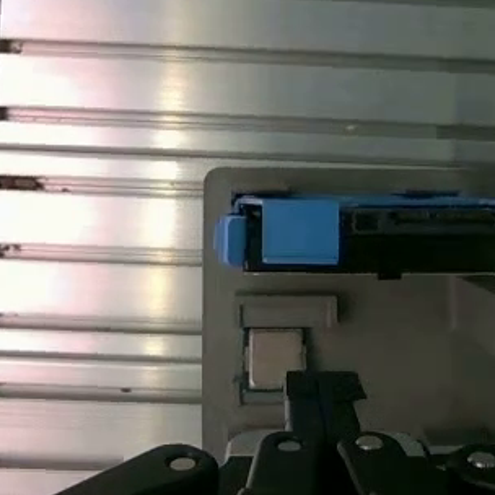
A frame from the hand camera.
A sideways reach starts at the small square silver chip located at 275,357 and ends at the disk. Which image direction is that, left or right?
right
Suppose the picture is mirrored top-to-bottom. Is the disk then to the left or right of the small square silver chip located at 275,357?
right
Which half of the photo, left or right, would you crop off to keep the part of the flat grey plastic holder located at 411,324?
left
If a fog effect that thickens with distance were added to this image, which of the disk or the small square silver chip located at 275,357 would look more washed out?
the small square silver chip
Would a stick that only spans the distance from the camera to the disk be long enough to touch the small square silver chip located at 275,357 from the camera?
no
